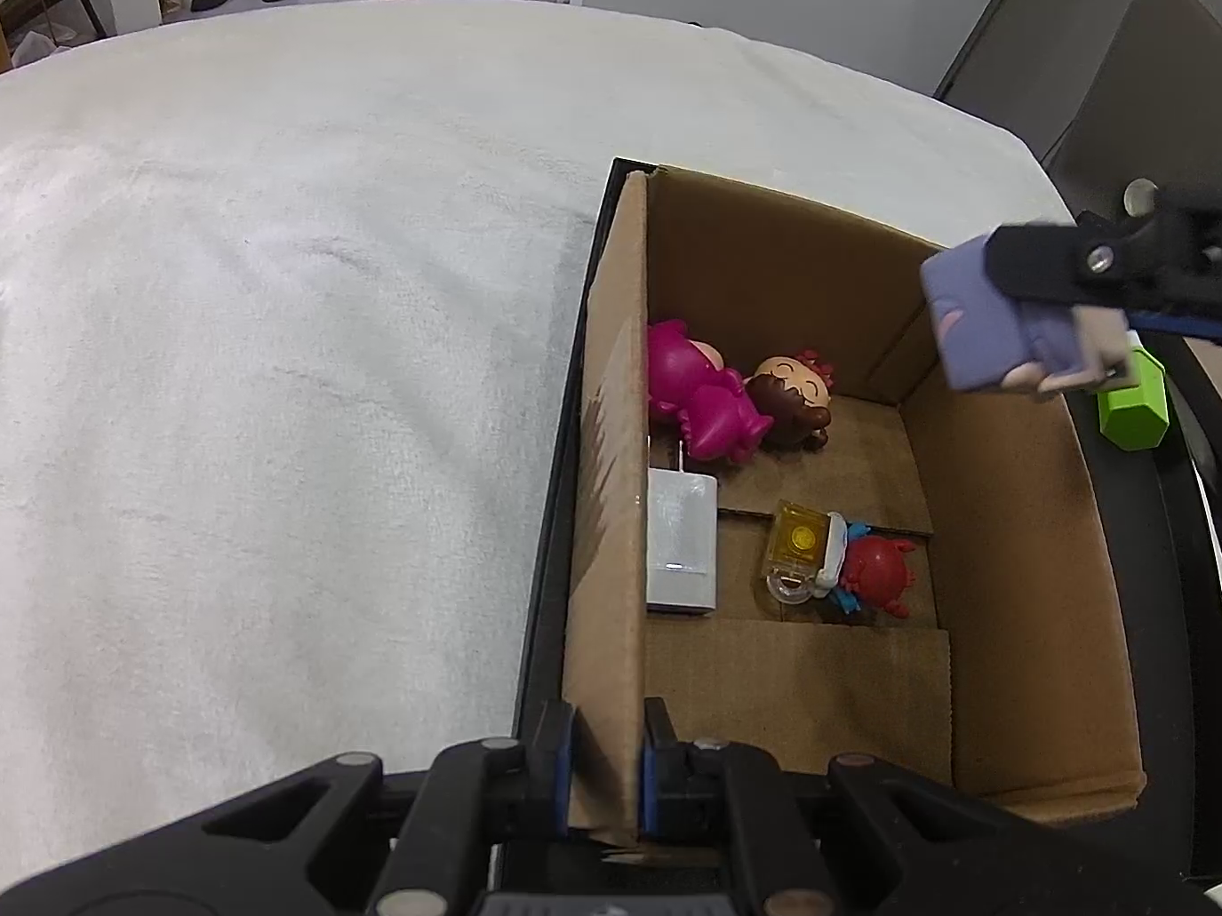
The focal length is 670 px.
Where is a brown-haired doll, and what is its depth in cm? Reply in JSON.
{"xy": [792, 400], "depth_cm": 22.1}
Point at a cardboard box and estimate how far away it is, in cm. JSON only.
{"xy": [1023, 586], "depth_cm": 18.5}
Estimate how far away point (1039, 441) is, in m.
0.182
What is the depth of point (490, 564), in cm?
21.2
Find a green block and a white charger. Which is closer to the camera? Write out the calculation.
Green block: pixel (1134, 409), depth ≈ 28.5 cm
White charger: pixel (682, 542), depth ≈ 19.9 cm
Comparison: 19.9 < 28.5
Answer: white charger
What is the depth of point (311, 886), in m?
0.061
